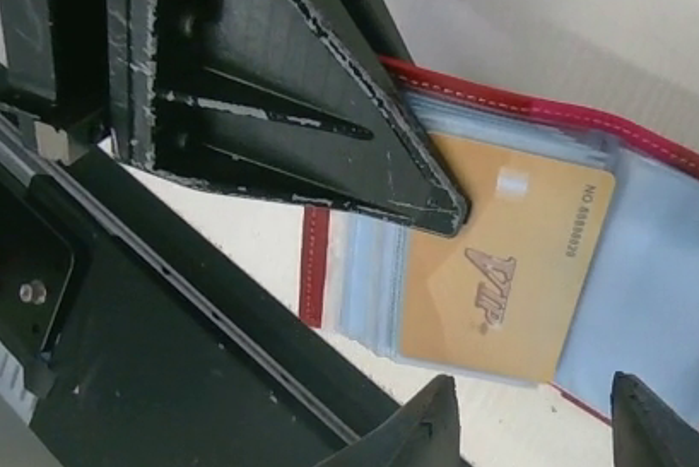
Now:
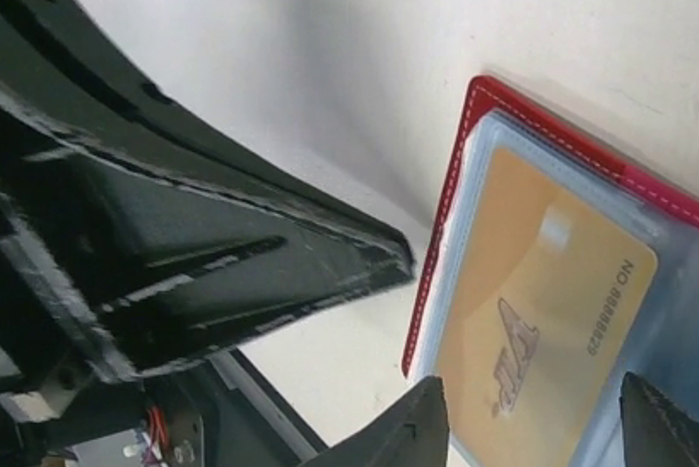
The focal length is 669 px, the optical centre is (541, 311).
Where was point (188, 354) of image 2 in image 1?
moved
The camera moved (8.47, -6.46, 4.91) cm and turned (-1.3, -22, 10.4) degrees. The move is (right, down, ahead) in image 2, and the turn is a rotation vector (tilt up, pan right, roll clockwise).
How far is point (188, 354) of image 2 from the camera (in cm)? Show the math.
Match in image 1: it moved, so can't triangulate
Depth ≈ 18.1 cm
